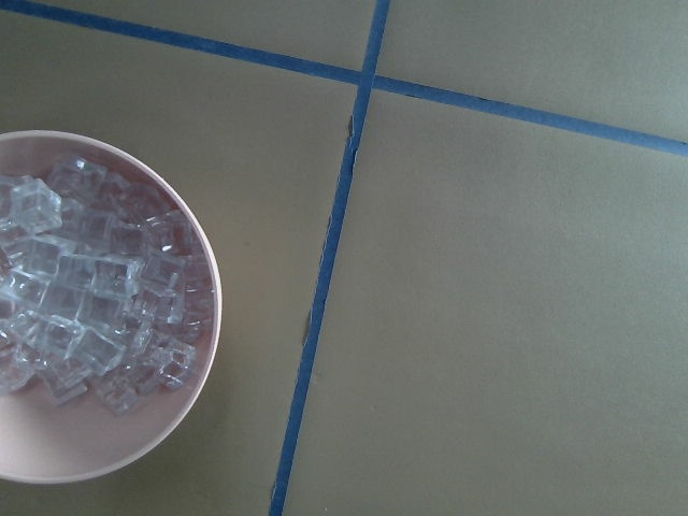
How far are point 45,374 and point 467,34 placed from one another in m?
0.39

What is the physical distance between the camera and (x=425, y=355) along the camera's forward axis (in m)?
0.38

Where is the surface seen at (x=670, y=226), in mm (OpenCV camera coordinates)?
(251, -23, 383)

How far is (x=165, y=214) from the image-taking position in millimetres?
323

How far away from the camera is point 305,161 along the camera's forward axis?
377 mm

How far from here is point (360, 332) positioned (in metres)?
0.38

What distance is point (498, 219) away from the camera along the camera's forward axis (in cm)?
38.1

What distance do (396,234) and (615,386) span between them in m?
0.21

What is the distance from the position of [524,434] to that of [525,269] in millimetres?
129

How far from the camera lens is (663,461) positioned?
1.278 ft

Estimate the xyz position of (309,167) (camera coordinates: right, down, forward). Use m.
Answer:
(-0.028, -0.068, 0.377)

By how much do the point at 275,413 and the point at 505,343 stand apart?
0.19 m

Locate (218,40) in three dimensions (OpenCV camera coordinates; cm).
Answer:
(-9.5, -16.2, 37.3)

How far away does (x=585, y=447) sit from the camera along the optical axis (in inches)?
15.28

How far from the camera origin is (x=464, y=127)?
1.240 ft

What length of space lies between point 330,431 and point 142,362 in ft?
0.49

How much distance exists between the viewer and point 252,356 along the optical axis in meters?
0.38

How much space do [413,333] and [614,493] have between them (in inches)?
8.04
